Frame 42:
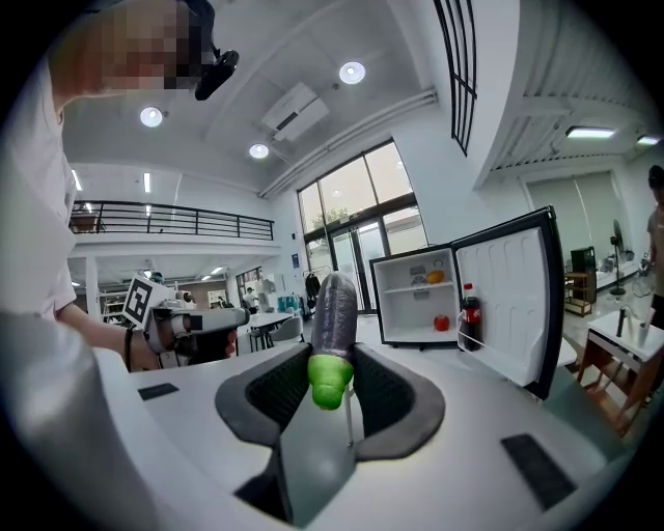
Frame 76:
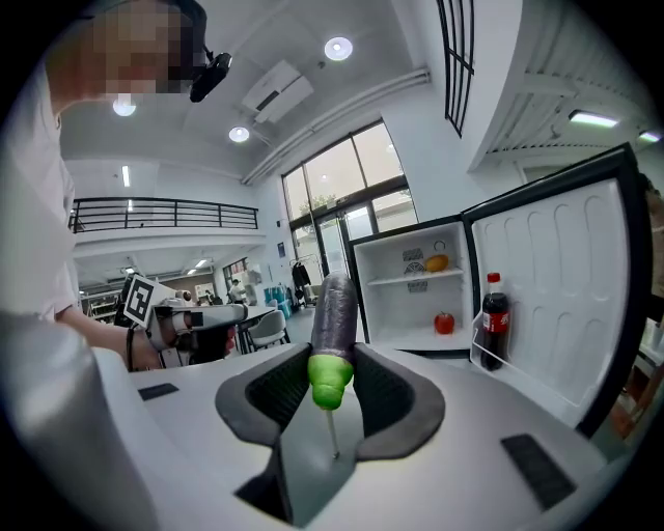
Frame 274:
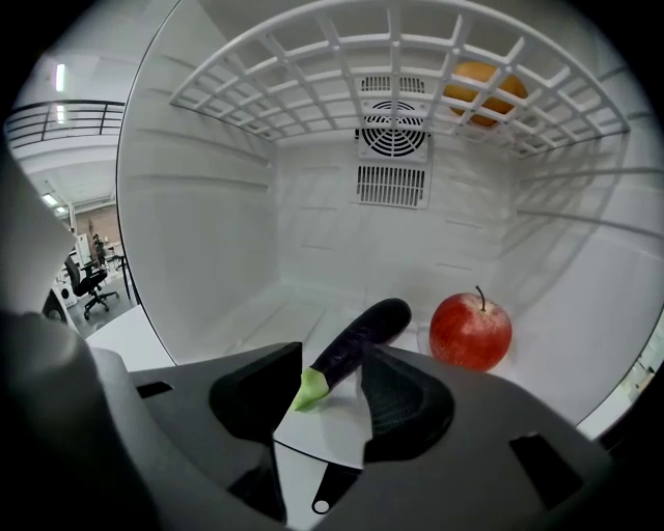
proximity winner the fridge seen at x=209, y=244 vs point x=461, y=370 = point x=461, y=370
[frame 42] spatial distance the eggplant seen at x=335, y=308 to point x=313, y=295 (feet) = 14.6
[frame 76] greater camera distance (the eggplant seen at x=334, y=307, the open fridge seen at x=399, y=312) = open fridge
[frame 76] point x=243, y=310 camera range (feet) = 0.7
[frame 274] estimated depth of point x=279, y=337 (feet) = 0.6
